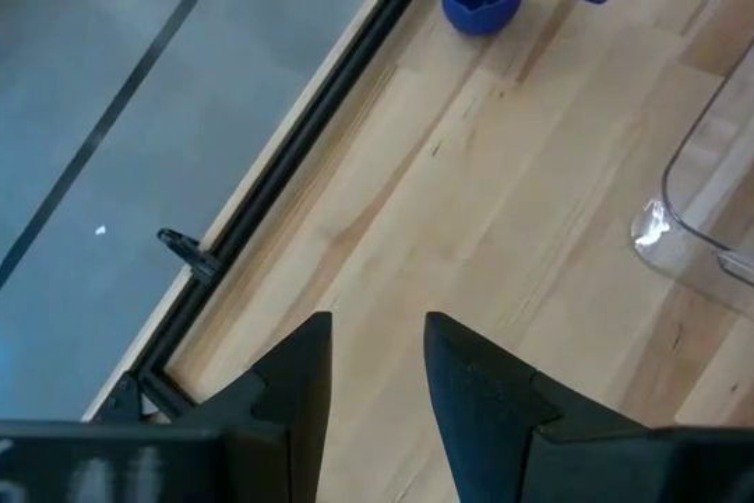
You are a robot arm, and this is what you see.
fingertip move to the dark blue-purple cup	109 millimetres to the right; 113 millimetres up; 342 millimetres forward.
